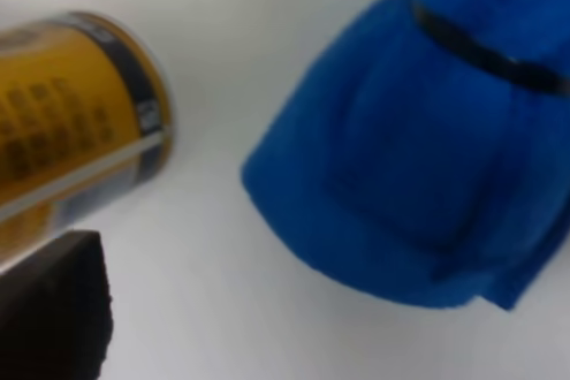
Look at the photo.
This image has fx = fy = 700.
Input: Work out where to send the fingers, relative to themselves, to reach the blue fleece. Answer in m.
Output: right 0.010, up 0.001 and forward 0.035
